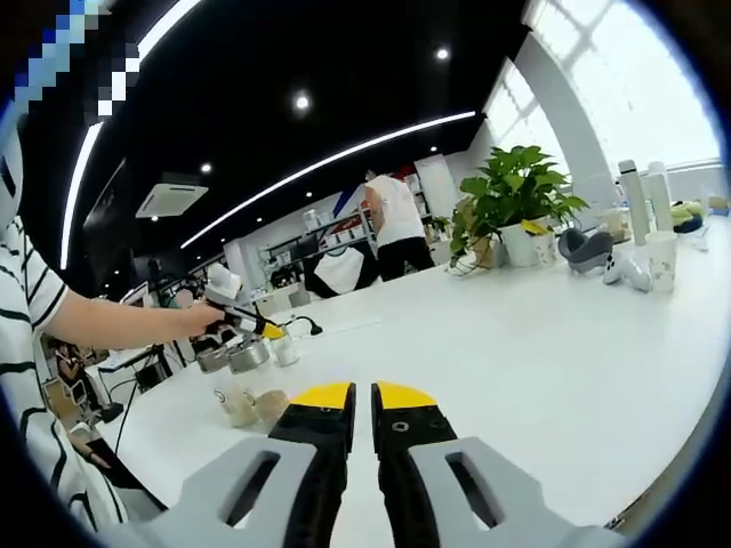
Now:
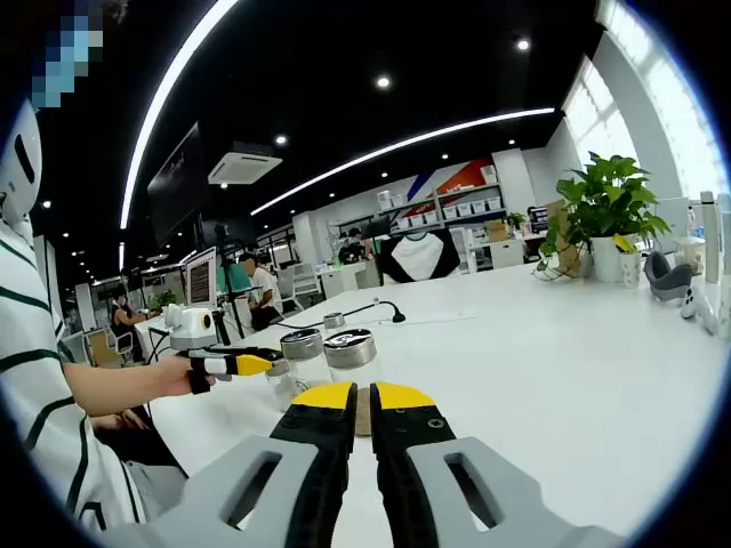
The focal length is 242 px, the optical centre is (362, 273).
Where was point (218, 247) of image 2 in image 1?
[152, 283]
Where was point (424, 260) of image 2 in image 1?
[346, 274]
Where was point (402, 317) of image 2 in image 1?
[319, 330]
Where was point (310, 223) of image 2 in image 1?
[240, 250]
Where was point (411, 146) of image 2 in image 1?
[335, 163]
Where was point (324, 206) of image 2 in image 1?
[253, 231]
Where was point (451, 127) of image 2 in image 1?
[373, 140]
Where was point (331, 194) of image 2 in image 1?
[259, 219]
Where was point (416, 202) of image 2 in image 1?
[342, 218]
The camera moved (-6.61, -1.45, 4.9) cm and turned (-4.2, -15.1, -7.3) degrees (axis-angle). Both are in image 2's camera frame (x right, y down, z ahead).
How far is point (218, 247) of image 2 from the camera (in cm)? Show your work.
Same point in image 1: (152, 283)
Lens distortion: too large to triangulate
Estimated depth ≈ 189.7 cm
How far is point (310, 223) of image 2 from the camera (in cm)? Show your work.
Same point in image 1: (240, 250)
Lens distortion: too large to triangulate
Estimated depth ≈ 534.1 cm
